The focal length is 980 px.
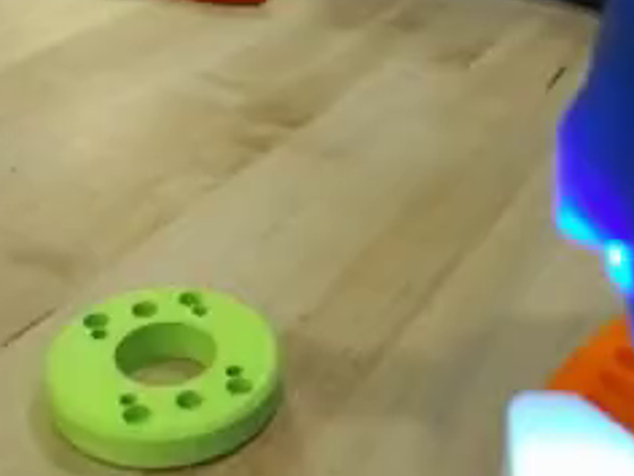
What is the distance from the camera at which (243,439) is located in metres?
0.376

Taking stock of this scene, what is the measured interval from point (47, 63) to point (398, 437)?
1.241ft

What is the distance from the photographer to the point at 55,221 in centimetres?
50.2

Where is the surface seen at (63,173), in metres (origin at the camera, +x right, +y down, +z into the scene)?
(-0.130, -0.033, 0.538)

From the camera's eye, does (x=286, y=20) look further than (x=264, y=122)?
Yes

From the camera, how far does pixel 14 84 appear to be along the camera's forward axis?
24.42 inches

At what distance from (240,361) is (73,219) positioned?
0.156 metres

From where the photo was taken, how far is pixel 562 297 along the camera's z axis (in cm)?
46.5

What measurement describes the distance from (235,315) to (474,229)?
0.157 metres

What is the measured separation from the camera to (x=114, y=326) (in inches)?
15.92

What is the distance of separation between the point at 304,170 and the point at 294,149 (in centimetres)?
2.4

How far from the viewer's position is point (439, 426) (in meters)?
0.390

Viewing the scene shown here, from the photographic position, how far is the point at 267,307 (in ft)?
1.476

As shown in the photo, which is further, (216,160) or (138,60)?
(138,60)

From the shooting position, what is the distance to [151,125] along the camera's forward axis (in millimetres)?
587

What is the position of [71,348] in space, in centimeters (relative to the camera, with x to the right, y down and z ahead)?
(-9.3, 4.3, 39.4)

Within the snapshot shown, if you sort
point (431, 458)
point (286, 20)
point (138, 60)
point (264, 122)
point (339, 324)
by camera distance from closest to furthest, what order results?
point (431, 458)
point (339, 324)
point (264, 122)
point (138, 60)
point (286, 20)

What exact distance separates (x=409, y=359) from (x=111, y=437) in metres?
0.131

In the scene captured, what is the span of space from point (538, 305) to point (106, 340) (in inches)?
7.75

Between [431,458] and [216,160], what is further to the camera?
[216,160]

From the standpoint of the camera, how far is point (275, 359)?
39.1 cm

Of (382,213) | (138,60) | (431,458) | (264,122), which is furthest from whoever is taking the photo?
(138,60)

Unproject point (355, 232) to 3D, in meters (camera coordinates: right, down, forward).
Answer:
(0.021, -0.003, 0.503)
